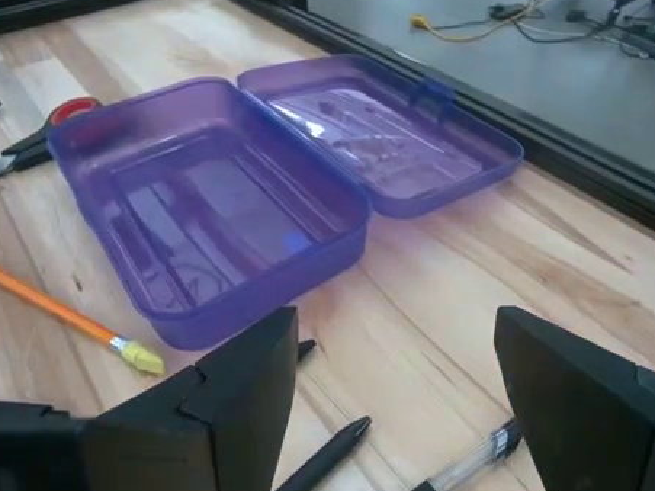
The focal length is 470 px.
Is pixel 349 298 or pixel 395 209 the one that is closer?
pixel 349 298

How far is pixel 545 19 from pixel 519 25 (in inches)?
7.02

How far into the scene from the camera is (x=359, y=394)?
0.23 metres

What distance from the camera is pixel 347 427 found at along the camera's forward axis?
0.21m

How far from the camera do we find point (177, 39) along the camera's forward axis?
0.53 metres

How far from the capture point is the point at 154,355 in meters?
0.24

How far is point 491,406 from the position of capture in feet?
0.73

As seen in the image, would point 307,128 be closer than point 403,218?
No

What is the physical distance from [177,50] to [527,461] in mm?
501

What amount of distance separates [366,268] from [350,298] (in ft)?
0.08

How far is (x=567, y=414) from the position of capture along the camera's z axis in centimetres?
7.6

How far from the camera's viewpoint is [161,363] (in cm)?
24.2

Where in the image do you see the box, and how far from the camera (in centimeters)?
(221,227), 31.6 centimeters

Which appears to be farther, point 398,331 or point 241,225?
point 241,225

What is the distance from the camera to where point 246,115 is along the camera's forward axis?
37.6 centimetres

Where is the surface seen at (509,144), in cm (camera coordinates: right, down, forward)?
(13.8, -7.7, 35.0)

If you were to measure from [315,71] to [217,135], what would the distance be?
0.12 metres

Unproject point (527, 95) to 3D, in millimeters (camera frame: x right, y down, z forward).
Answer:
(959, -719, 2195)
